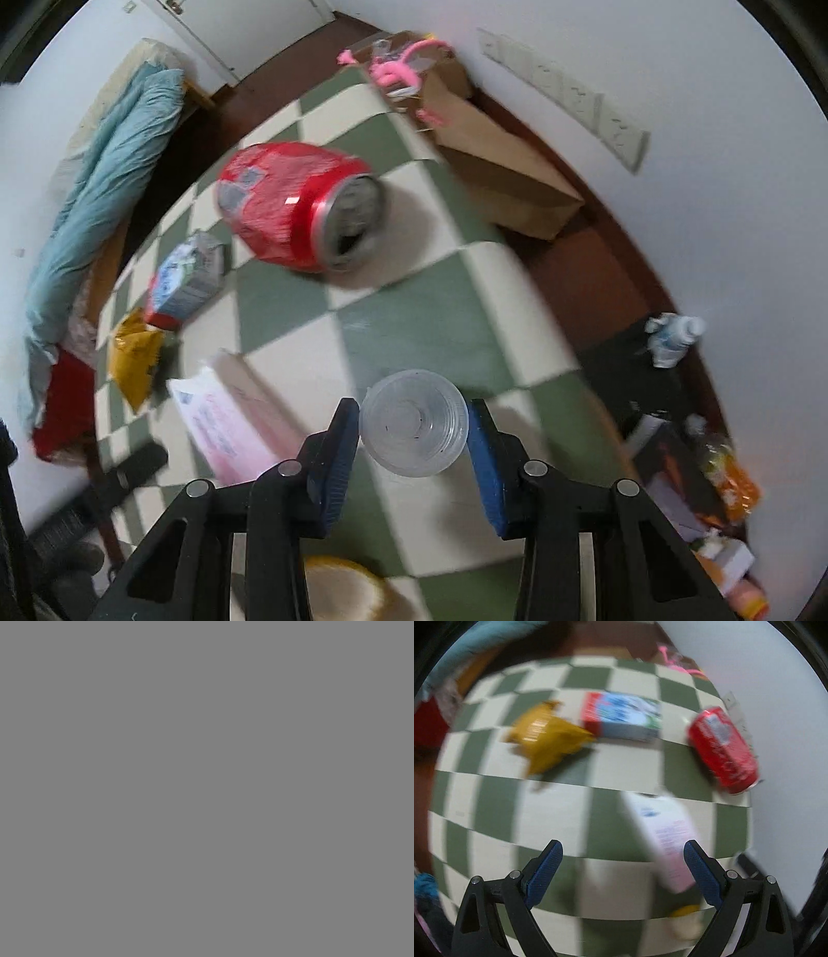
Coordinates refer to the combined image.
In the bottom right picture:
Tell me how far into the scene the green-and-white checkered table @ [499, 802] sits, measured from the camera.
14.9 centimetres
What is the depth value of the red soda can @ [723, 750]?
15.0 centimetres
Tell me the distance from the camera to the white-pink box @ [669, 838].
13.6 centimetres
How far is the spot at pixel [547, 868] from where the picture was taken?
8.2 centimetres
